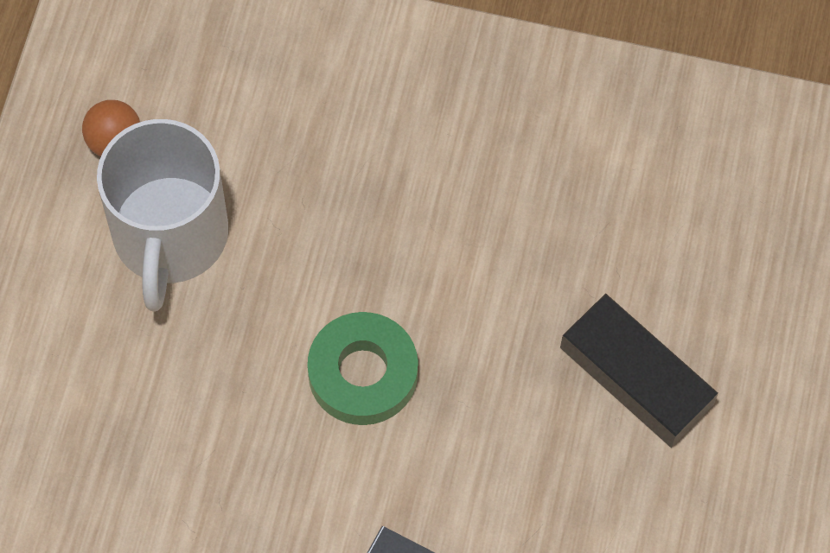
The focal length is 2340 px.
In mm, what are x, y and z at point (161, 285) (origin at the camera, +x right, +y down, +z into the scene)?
(-166, 6, 1534)

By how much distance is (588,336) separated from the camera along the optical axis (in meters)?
1.52

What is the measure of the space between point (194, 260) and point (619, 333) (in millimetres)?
283

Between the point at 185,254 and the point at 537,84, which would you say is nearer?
the point at 185,254

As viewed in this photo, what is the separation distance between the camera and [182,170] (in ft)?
5.16

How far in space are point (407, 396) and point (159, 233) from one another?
0.19m

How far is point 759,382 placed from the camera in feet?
5.05

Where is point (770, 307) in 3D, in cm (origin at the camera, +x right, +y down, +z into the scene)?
(23.7, 2.0, 156.1)

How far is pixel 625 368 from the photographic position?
59.65 inches

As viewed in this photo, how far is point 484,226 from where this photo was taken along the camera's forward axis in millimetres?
1581

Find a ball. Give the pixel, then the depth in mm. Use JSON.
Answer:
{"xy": [106, 123], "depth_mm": 1563}

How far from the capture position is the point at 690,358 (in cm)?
154.6

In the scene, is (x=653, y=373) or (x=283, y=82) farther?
(x=283, y=82)

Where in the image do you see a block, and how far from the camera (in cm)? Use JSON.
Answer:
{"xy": [638, 370], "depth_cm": 151.5}

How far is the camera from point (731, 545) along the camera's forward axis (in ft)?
4.92

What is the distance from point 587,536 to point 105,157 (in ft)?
1.29

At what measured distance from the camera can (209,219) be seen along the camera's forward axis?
150.5 centimetres

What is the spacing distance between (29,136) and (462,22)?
1.018ft
